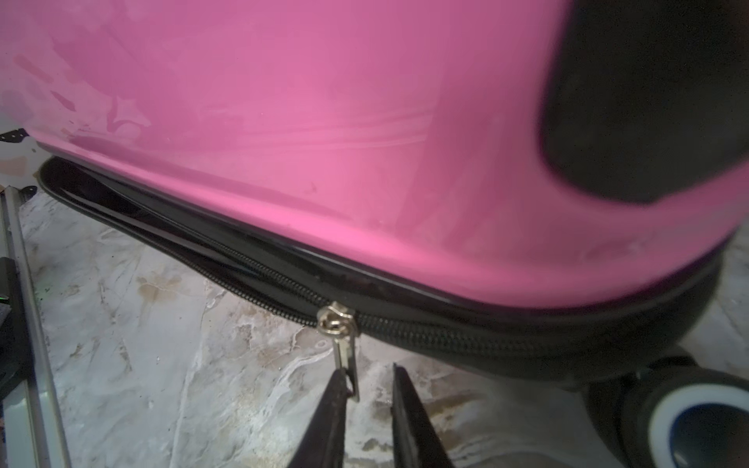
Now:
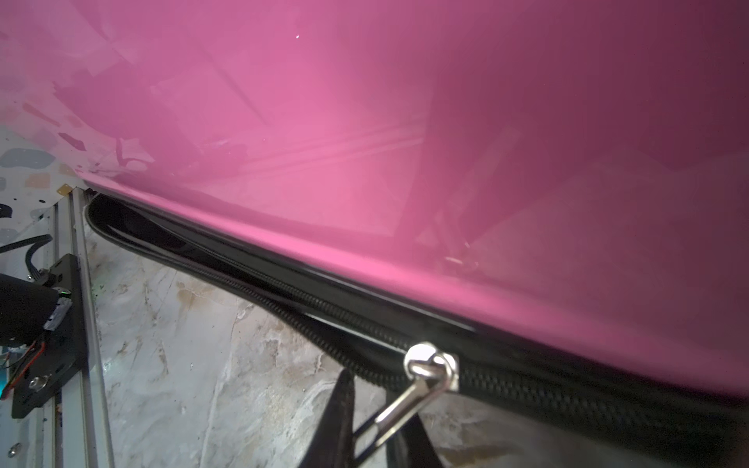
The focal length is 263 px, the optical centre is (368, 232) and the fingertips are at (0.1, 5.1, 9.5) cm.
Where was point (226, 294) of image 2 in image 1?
[193, 285]
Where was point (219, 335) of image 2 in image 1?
[188, 325]
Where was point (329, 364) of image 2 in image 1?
[304, 341]
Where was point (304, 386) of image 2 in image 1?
[280, 365]
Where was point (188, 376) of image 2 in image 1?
[155, 370]
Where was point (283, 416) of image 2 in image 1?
[259, 396]
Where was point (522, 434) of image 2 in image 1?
[484, 382]
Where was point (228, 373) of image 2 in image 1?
[198, 361]
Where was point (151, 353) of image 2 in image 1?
[111, 352]
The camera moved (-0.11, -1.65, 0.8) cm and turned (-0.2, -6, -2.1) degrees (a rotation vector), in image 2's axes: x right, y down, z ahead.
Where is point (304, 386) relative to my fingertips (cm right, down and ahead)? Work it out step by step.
Match in image 1: (280, 365)
Lens distortion: small
Corrected for the turn = (280, 365) rotated by (0.2, 6, 2.1) degrees = (305, 357)
Disparity in y = 357 - 386 = -29 px
Pixels from centre = 357 - 232 = 125 px
Depth = (focal length * move down - pixels from centre * move ahead) / disparity = (263 * (-1.65) - 125 * 0.8) / (-29) = (-433.95 - 100) / (-29) = -533.95 / (-29) = 18.4 cm
Right of the camera ≈ -4.5 cm
Down from the camera ≈ 10.0 cm
From the fingertips = (right, down, depth) - fingertips = (-4.5, 10.0, 18.4) - (0.1, 5.1, 9.5) = (-4.6, 4.9, 8.9) cm
Would closing now pinch that exact spot? no
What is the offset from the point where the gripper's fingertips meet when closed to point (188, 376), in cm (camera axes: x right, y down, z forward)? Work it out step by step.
Match in image 1: (155, 370)
Lens distortion: small
Corrected for the turn = (155, 370) rotated by (0.2, 6, 2.1) degrees = (193, 352)
Disparity in y = 352 - 376 = -24 px
Pixels from centre = 352 - 232 = 120 px
Depth = (focal length * move down - pixels from centre * move ahead) / disparity = (263 * (-1.65) - 120 * 0.8) / (-24) = (-433.95 - 96) / (-24) = -529.95 / (-24) = 22.1 cm
Right of the camera ≈ -15.2 cm
Down from the camera ≈ 11.3 cm
From the fingertips = (right, down, depth) - fingertips = (-15.2, 11.3, 22.1) - (0.1, 5.1, 9.5) = (-15.3, 6.2, 12.6) cm
Would closing now pinch that exact spot? no
